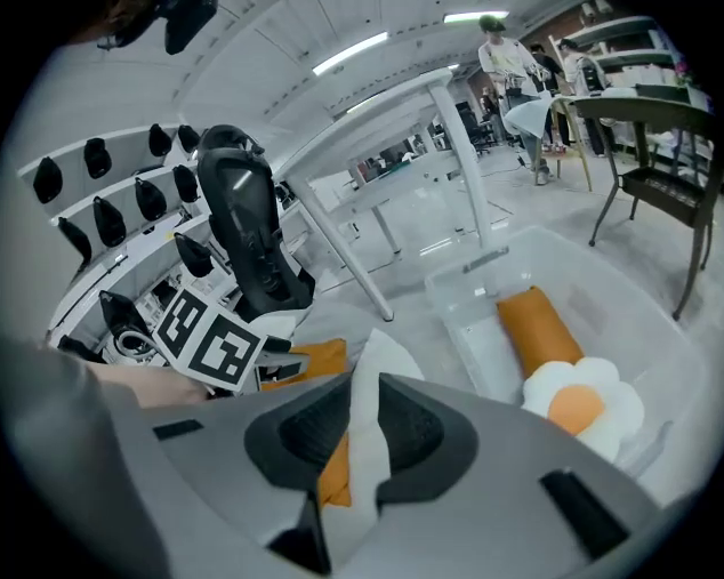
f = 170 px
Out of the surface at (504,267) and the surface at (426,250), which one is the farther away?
The surface at (426,250).

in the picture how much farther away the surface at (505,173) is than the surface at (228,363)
Roughly 55.9 inches.

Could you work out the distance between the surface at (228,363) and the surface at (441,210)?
Roughly 77.1 inches.

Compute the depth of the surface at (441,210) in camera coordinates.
Roughly 63.0 inches.

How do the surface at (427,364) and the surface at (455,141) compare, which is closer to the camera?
The surface at (455,141).

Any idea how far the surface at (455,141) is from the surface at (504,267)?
Roughly 16.7 inches.

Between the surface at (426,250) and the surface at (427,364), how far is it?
Roughly 33.6 inches.

